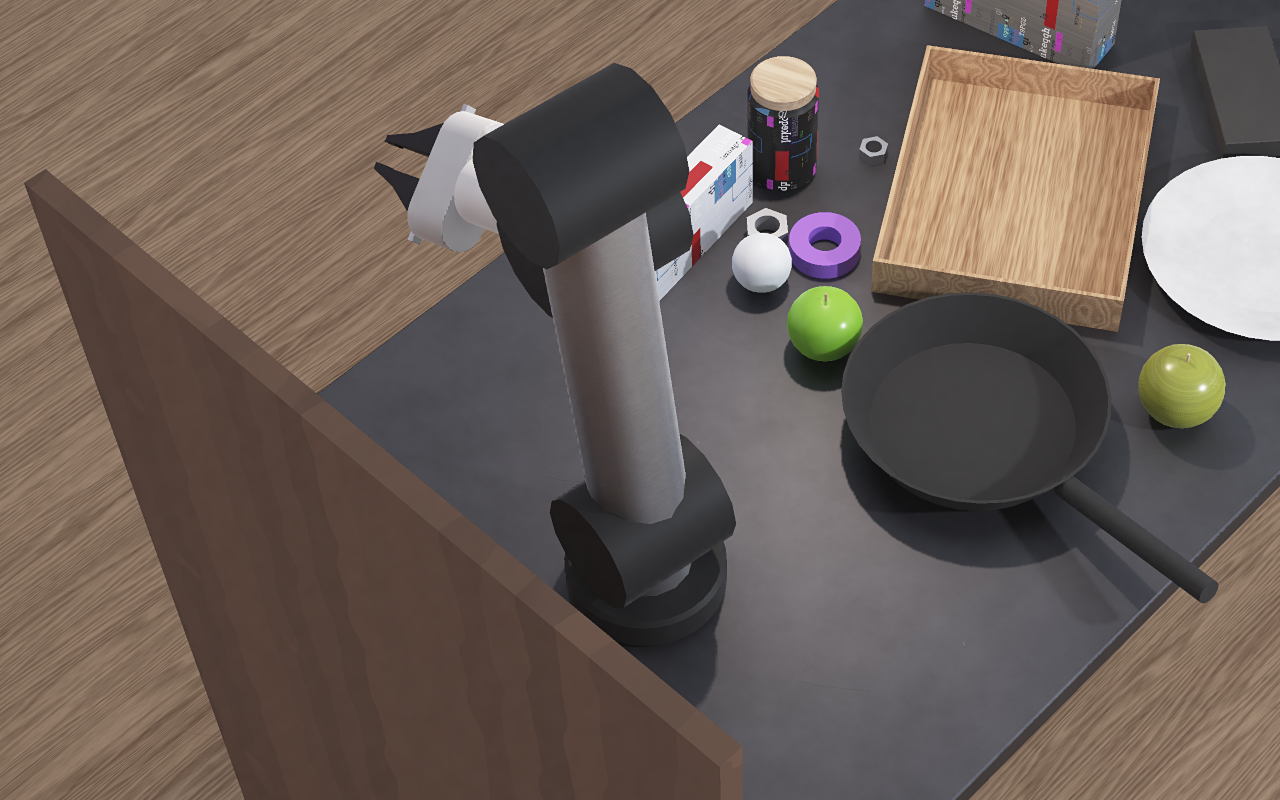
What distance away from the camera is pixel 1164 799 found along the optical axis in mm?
2670

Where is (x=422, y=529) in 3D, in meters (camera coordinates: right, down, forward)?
(-0.146, 0.087, 1.563)

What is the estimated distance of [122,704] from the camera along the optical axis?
2801mm

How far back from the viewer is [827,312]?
6.965 ft

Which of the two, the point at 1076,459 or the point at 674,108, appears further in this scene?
the point at 674,108

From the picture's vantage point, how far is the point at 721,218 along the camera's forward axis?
88.62 inches

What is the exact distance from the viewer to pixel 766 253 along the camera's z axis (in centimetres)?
218.2

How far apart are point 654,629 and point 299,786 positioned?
0.510m

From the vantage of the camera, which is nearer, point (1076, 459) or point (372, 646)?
point (372, 646)

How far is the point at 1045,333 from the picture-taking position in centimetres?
214.0

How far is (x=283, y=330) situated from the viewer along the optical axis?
3.155 metres

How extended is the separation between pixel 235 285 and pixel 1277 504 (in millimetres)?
1417

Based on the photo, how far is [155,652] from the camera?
2845mm

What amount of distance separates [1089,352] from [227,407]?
2.666ft

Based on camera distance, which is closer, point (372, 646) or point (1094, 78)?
point (372, 646)

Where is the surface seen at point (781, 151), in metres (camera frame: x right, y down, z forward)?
(0.137, -0.241, 2.253)

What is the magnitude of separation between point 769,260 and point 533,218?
0.575m
